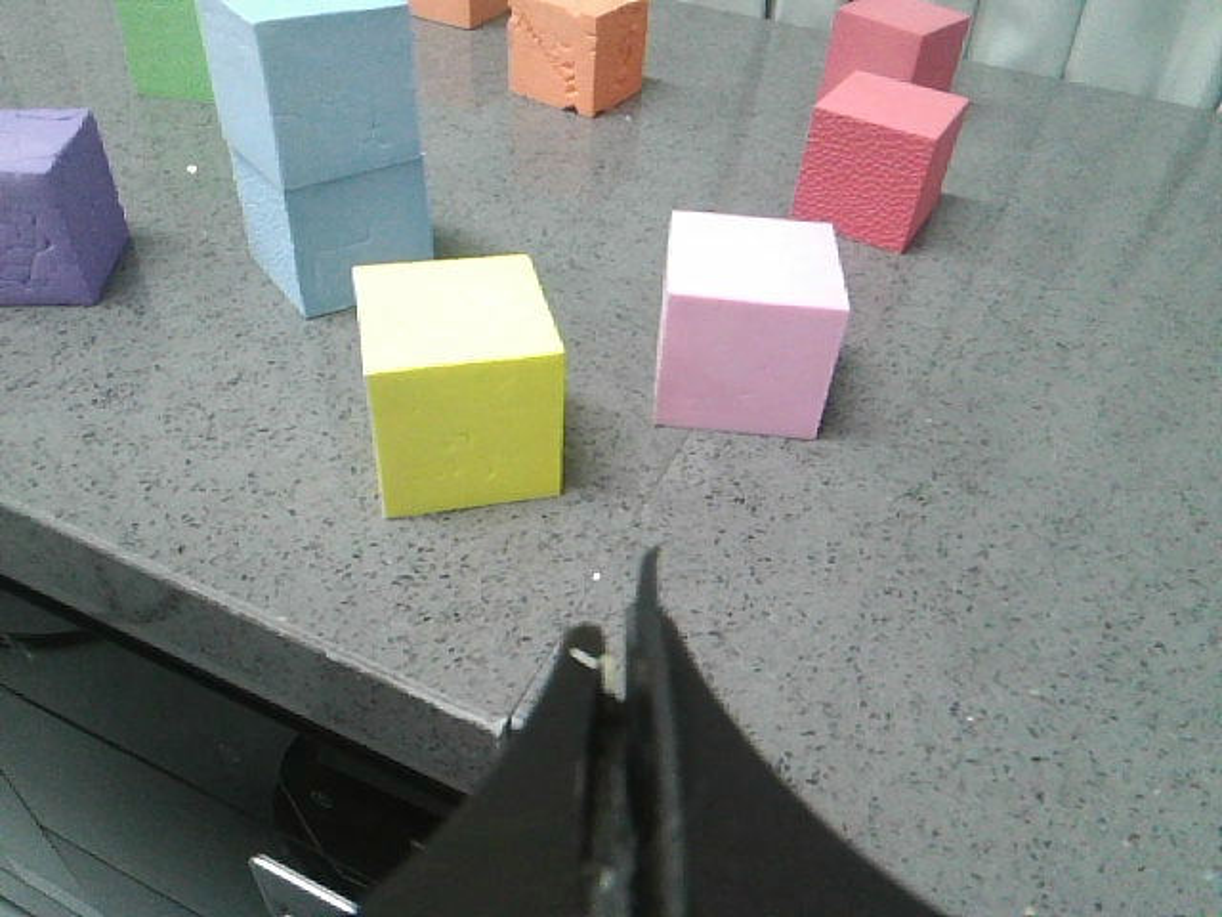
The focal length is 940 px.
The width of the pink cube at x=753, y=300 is six centimetres.
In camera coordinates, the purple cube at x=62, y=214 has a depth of thirty-seven centimetres.
